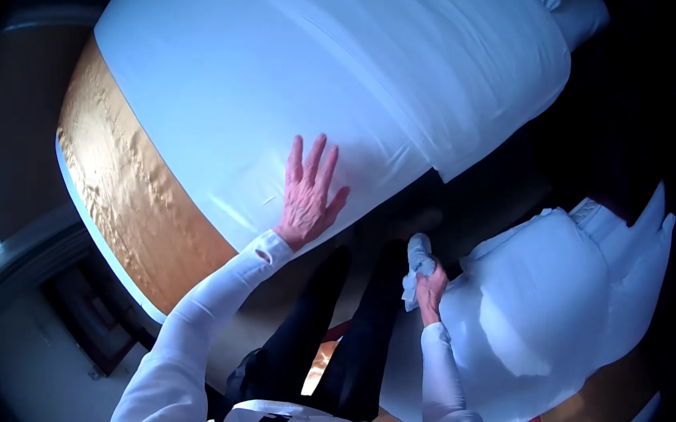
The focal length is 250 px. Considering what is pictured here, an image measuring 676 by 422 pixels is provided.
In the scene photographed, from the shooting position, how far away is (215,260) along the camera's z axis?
1.639ft

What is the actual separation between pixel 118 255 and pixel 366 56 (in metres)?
0.886

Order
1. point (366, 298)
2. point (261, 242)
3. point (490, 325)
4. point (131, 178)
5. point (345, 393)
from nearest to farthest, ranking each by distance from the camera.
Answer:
1. point (261, 242)
2. point (345, 393)
3. point (131, 178)
4. point (490, 325)
5. point (366, 298)

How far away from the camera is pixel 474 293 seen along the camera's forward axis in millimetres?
622

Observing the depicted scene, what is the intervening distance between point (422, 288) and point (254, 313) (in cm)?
94.4

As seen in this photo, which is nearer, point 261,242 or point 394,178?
point 261,242

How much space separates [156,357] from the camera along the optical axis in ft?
0.590

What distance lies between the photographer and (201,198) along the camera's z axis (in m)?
0.449

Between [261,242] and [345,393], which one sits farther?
[345,393]

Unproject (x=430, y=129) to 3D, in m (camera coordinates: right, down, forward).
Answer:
(0.145, -0.129, 0.357)

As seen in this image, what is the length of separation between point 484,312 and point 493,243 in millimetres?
222

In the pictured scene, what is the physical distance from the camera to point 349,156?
15.54 inches

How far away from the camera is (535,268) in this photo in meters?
0.513

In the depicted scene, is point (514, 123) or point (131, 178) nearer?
point (514, 123)

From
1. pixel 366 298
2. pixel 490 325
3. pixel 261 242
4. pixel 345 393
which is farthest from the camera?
pixel 366 298

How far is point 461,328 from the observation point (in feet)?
1.918

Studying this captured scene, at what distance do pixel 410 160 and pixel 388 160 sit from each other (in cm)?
4.1

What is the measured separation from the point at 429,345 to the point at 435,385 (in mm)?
82

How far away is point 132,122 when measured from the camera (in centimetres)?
41.0

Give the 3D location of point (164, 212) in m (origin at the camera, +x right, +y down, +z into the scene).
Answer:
(-0.402, -0.001, 0.473)

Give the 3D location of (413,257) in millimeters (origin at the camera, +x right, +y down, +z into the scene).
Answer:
(167, 100, 519)

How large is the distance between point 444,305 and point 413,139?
21.29 inches

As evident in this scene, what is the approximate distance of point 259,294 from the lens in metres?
1.097
